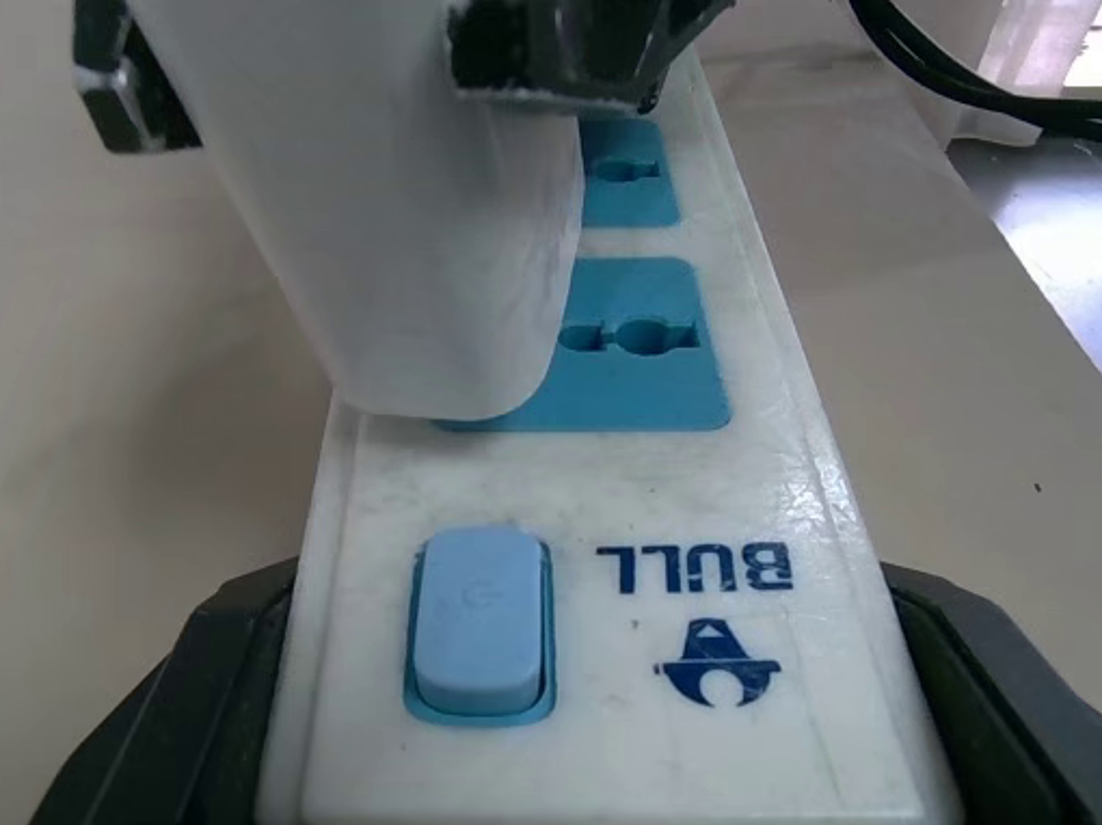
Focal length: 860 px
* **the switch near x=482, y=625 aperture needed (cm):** 1.2
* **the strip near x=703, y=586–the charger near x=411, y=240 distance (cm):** 4.1
